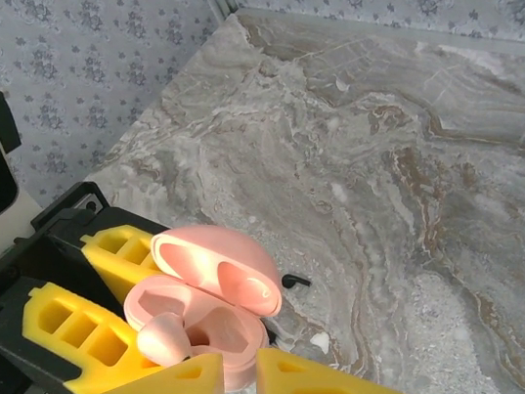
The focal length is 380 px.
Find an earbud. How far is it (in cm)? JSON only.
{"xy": [162, 340], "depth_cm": 10.9}
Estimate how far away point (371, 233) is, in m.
0.42
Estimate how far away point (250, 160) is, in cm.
54.6
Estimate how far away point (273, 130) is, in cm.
55.5
